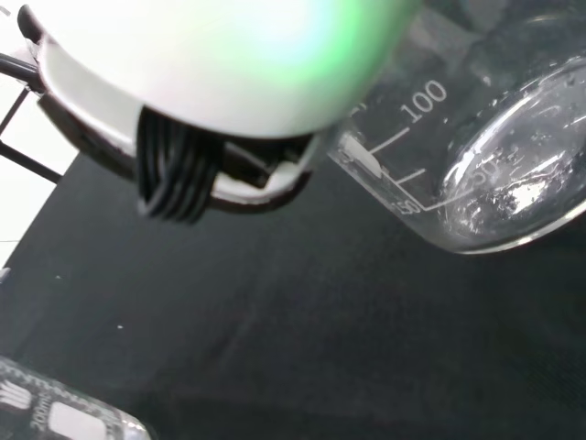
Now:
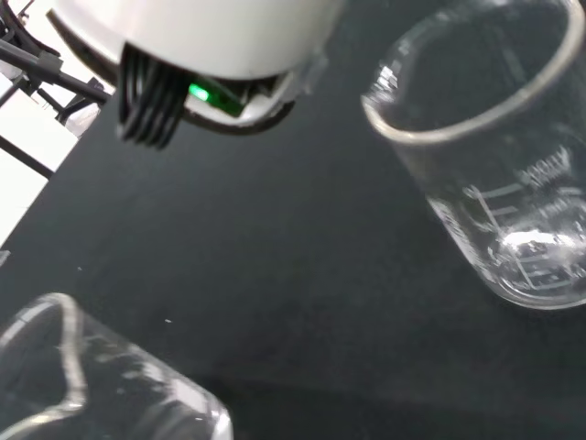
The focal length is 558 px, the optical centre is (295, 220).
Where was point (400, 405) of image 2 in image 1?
[373, 424]
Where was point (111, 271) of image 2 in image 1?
[83, 276]
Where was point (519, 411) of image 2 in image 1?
[553, 426]
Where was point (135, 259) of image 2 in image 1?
[106, 260]
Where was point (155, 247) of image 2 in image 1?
[125, 243]
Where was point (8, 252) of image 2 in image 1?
[9, 269]
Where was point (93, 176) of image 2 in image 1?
[86, 178]
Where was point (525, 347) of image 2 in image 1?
[558, 317]
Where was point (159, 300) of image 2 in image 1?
[120, 303]
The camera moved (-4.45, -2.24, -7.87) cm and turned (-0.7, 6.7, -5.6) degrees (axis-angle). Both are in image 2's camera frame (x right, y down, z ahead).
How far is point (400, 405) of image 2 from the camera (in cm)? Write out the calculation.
Same point in image 1: (373, 424)
Lens distortion: small
With the camera's turn undone = (373, 424) rotated by (0.7, -6.7, 5.6) degrees = (288, 418)
Disparity in x = 288 - 400 = -112 px
Pixels from centre = 288 - 295 = -7 px
Depth = (focal length · move right - pixels from centre · move ahead) / disparity = (558 · (-4.45) - (-7) · (-7.87)) / (-112) = (-2483.1 - 55.09) / (-112) = -2538.19 / (-112) = 22.7 cm
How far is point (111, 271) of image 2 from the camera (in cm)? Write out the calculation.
Same point in image 1: (83, 276)
Lens distortion: small
With the camera's turn undone = (83, 276) rotated by (0.7, -6.7, 5.6) degrees = (0, 247)
Disparity in x = 0 - 111 = -111 px
Pixels from centre = 0 - 295 = -295 px
Depth = (focal length · move right - pixels from centre · move ahead) / disparity = (558 · (-4.45) - (-295) · (-7.87)) / (-111) = (-2483.1 - 2321.65) / (-111) = -4804.75 / (-111) = 43.3 cm
